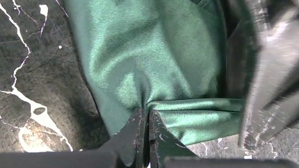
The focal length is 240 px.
The approach-axis offset between the TCP and the napkin at [152, 40] is 46 millimeters.
